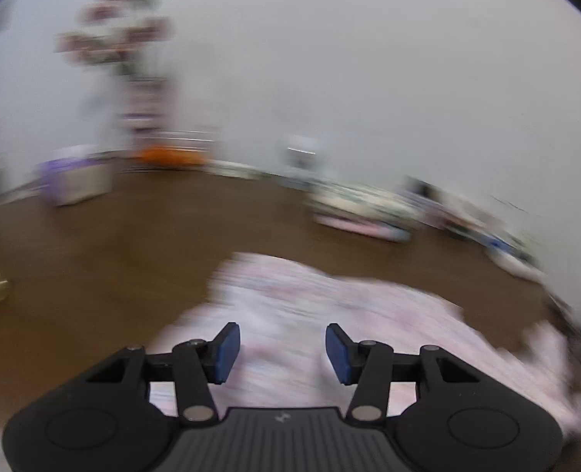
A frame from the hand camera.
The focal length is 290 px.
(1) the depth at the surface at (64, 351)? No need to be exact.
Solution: approximately 7 in
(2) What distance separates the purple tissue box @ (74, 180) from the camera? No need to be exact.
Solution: approximately 17 in
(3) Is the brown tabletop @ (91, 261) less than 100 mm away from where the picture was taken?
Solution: no
